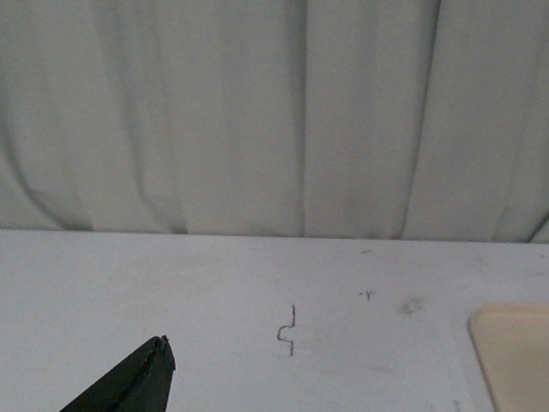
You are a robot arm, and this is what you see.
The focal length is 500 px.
Camera distance of point 202,102?
A: 515mm
B: 351mm
A

Depth-wise, which is further back, point 16,156 or point 525,32?
A: point 16,156
B: point 525,32
A

What's the camera depth reading for point 190,283?
A: 546mm
B: 1483mm
C: 900mm
D: 332mm
A

closest to cam between point 292,50 and point 5,246?
A: point 5,246
B: point 292,50
B

